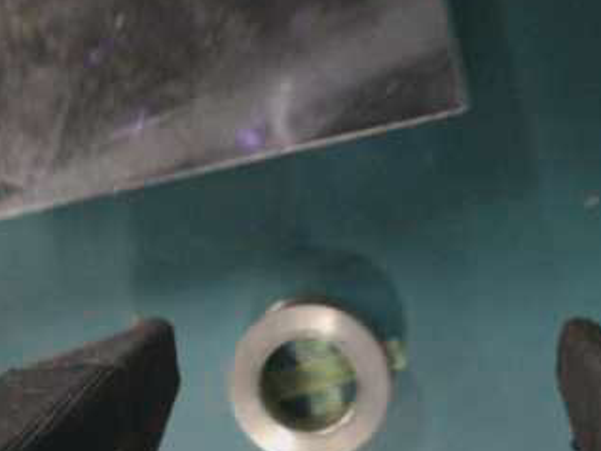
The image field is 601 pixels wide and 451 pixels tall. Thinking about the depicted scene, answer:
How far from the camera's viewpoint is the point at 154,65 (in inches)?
6.67

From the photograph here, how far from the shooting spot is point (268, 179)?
0.638 ft

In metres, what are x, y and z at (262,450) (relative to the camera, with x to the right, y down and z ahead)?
(-0.006, 0.036, 0.199)

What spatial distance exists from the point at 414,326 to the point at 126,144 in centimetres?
5.5

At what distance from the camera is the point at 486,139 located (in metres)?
0.192

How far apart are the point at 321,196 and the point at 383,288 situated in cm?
1.8

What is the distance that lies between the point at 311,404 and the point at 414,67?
0.060 m

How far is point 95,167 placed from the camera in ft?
0.561

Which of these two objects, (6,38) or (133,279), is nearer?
(6,38)

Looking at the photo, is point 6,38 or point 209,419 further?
point 209,419

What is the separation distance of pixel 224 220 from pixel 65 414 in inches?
3.02

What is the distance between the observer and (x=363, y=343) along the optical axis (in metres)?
0.193

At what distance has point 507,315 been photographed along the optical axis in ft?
0.637

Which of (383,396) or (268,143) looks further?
(383,396)

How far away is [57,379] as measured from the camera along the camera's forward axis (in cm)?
12.7

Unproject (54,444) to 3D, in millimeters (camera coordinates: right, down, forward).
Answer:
(-24, 21, 119)

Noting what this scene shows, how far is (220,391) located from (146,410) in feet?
0.151

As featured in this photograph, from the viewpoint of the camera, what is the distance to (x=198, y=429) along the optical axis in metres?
0.199

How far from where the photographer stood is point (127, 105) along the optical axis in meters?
0.170

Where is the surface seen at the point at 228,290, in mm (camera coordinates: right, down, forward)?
(-11, 10, 196)

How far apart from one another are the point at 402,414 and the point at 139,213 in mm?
53
